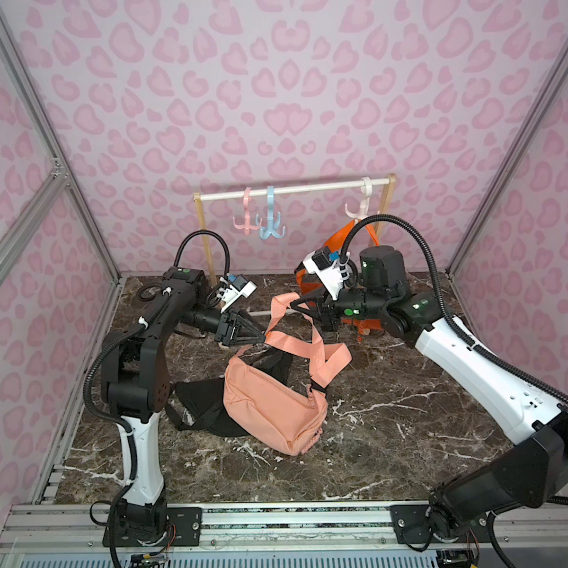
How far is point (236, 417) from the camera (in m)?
0.86
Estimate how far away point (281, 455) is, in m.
0.84
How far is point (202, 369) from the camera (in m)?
0.99
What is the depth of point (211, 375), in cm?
98.6
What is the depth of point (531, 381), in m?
0.43
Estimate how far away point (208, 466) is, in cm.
83.1
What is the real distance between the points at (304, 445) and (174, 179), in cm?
78.4
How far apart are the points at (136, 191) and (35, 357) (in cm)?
52.0
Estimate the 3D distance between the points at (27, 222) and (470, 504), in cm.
103.4
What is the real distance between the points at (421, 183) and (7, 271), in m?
1.06
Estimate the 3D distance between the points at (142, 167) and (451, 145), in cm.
83.5
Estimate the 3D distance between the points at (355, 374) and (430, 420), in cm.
21.2
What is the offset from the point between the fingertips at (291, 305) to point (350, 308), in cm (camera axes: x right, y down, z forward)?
10.0, 0.6, -8.5
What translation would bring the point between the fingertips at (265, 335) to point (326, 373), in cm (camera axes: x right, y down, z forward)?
13.6, 8.5, 0.2
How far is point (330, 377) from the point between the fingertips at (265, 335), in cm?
17.1
